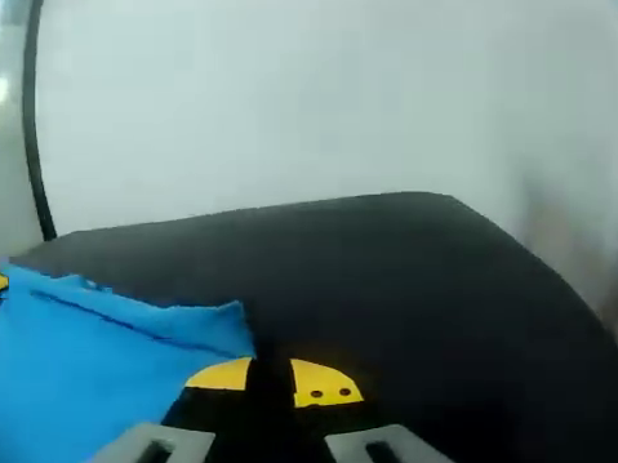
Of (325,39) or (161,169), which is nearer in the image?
(325,39)

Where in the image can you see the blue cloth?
[58,372]

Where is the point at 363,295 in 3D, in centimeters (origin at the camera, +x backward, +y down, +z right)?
(-17.4, 4.2, 3.6)

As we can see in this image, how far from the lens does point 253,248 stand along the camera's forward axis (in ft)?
0.96

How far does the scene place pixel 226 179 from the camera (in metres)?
0.54

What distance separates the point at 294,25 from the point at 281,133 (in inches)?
8.74

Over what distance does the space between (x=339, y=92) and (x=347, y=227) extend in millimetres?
275

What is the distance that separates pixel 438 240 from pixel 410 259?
0.05m

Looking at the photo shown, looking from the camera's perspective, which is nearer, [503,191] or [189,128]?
[503,191]

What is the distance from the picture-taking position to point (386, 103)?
0.44m

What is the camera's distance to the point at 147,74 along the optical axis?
1.579 feet

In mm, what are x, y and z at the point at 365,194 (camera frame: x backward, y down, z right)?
(-500, -69, 107)

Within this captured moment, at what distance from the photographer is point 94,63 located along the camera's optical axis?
0.48 m

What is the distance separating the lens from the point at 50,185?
2.157 feet

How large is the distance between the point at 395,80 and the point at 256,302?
438mm

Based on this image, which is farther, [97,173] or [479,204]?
[97,173]

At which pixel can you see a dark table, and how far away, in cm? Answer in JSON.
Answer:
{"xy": [418, 288], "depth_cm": 17.1}

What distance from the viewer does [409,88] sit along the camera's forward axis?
416 millimetres

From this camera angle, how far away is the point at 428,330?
130 millimetres
